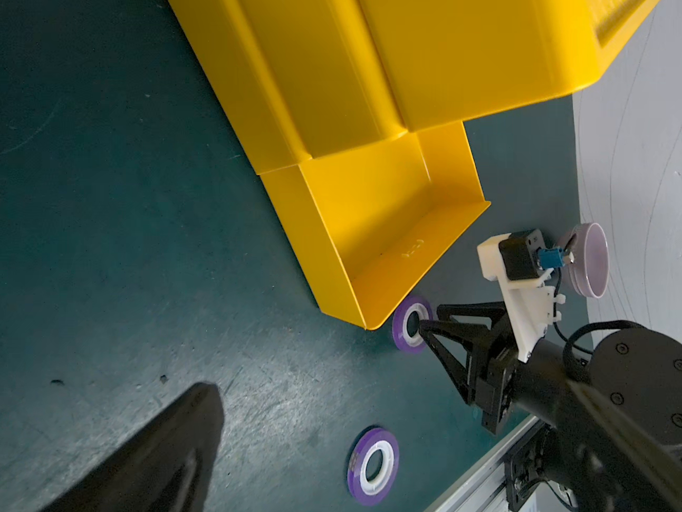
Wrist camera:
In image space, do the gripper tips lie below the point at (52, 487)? no
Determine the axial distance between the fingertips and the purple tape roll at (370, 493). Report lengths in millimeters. 104 millimeters
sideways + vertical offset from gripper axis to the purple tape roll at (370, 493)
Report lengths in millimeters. left by 20 millimeters, then down by 255 millimeters
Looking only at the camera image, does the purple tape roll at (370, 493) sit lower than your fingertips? yes
